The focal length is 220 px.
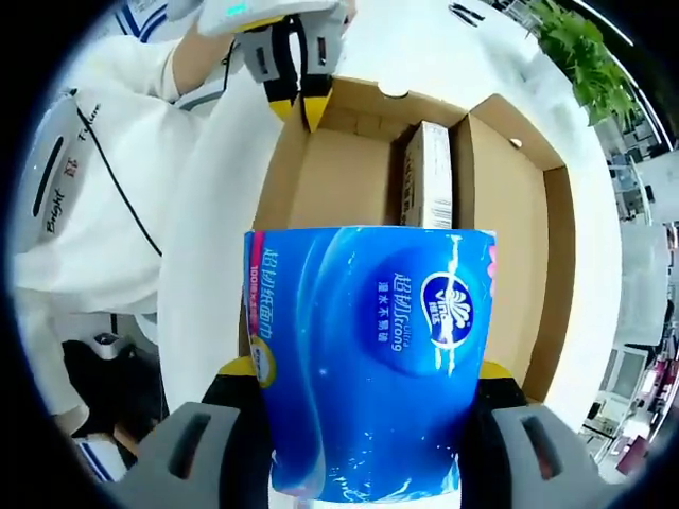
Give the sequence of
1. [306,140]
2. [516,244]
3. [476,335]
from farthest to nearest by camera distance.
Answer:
[306,140] > [516,244] > [476,335]

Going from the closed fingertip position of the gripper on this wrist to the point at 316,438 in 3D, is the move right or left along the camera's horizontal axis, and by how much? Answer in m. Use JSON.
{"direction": "left", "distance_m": 0.025}

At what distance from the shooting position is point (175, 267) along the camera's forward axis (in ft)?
0.674

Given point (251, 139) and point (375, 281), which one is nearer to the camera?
point (375, 281)

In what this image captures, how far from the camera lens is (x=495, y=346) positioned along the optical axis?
15.9 centimetres

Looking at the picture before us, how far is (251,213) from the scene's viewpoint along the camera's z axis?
0.731ft

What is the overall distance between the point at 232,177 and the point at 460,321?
0.265 m

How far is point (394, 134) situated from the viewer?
0.726 ft

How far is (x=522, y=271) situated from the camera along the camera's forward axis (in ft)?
0.569

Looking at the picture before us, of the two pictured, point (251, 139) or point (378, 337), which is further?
point (251, 139)

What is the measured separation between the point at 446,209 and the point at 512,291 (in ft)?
0.324

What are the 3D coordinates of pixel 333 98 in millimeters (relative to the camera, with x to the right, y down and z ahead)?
(-22, -154, 174)

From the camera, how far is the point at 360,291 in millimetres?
65

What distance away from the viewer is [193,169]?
215 millimetres

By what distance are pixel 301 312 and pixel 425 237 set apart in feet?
0.148

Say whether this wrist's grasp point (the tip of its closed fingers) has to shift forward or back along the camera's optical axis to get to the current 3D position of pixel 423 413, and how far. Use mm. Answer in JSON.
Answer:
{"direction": "back", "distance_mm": 71}

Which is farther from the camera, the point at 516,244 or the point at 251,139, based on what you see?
the point at 251,139

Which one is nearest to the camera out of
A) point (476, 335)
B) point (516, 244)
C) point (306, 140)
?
point (476, 335)

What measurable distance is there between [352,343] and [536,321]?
0.811ft

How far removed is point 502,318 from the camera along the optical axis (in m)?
0.161

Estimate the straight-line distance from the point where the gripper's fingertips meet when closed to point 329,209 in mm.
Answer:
152

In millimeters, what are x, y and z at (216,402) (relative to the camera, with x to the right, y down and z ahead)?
(-49, 50, 54)

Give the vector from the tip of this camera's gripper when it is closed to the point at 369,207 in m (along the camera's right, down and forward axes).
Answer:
(0.003, -0.110, 0.107)

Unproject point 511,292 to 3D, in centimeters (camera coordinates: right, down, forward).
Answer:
(14.2, 3.1, 16.6)

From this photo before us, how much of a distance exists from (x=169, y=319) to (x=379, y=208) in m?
0.293

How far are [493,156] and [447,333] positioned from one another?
19.0 centimetres

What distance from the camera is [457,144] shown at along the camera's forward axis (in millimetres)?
178
